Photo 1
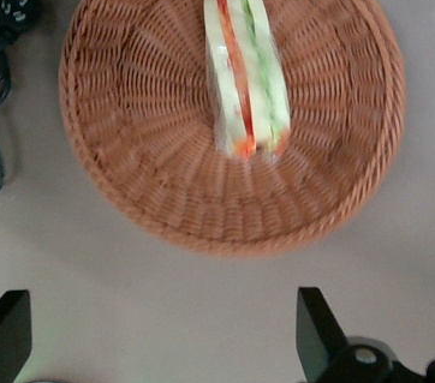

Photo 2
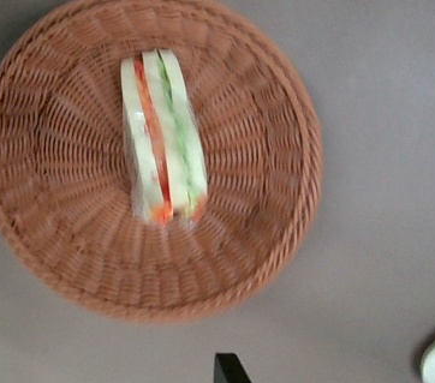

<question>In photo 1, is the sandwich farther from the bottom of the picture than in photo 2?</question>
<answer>Yes.</answer>
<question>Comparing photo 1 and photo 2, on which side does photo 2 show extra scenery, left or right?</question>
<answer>Right.</answer>
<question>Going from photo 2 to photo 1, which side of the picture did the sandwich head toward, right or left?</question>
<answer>Right.</answer>
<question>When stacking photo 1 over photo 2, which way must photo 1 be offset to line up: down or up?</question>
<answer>Down.</answer>
